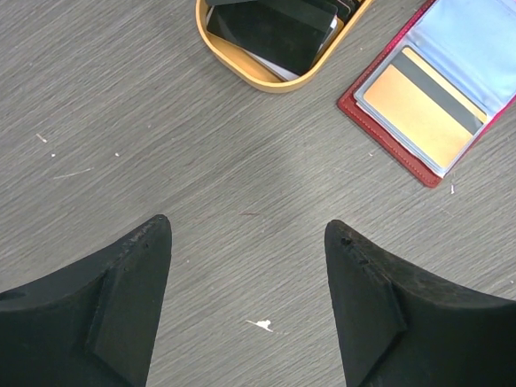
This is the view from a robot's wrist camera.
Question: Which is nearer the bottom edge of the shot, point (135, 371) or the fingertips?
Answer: Point (135, 371).

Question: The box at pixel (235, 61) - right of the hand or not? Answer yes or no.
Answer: no

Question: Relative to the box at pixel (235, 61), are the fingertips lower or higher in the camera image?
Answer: Lower.

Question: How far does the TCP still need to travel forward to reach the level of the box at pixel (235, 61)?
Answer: 0.176 m forward.

